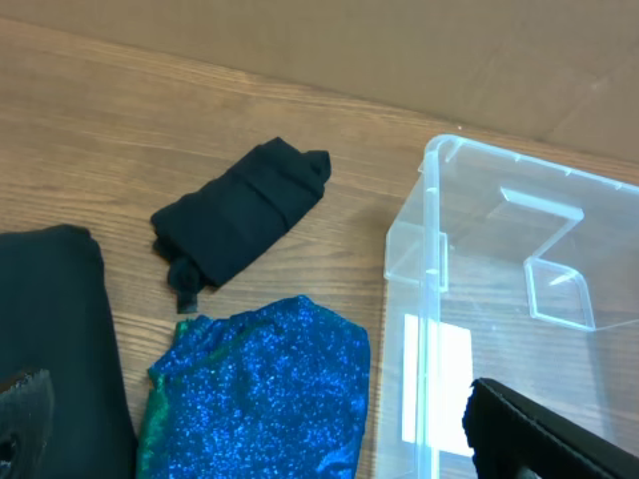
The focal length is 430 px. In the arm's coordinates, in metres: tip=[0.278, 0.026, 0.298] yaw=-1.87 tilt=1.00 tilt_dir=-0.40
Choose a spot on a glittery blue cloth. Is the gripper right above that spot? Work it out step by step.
Glittery blue cloth: at (257, 405)
Where the gripper would land: (199, 461)
Gap right in the picture ≈ 0.040 m
Gap up in the picture ≈ 0.040 m
Picture right, in the arm's axes = (cos(yaw), sin(yaw)) = (cos(-1.87), sin(-1.87)) = (-0.295, -0.956)
Picture up, in the arm's axes = (-sin(yaw), cos(yaw)) = (0.956, -0.295)
Move = gap right · picture right + gap up · picture up = 0.040 · (-0.295, -0.956) + 0.040 · (0.956, -0.295) = (0.026, -0.050) m
New position = tip + move = (0.278, 0.026) + (0.026, -0.050) = (0.304, -0.024) m
Distance to move = √(0.026² + (-0.050)²) = 0.056 m
Lined up (within 0.02 m)? 0.056 ≥ 0.02, so no
